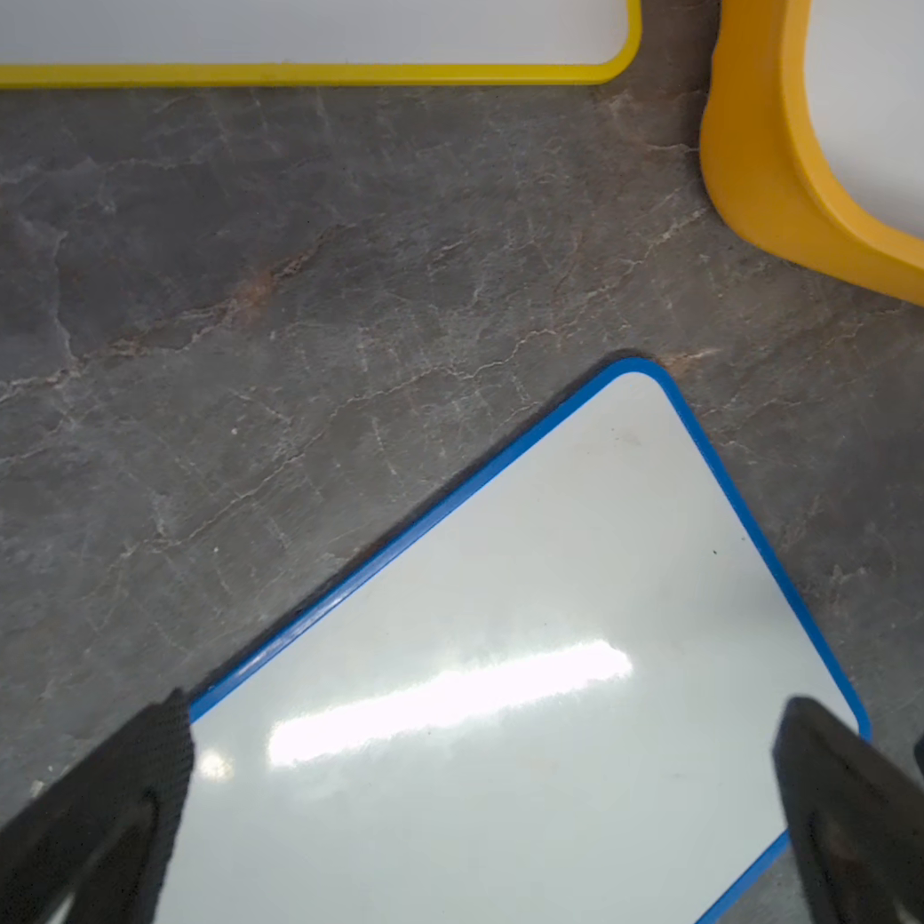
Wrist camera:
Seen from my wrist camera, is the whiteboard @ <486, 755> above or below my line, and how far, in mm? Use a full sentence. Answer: In the wrist view, the vertical jog that puts the tool tip in line with the whiteboard @ <486, 755> is 136 millimeters down.
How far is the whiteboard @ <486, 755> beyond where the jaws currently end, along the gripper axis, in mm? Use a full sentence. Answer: Moving straight along its axis, the tool tip reaches the level of the whiteboard @ <486, 755> after 89 millimeters.
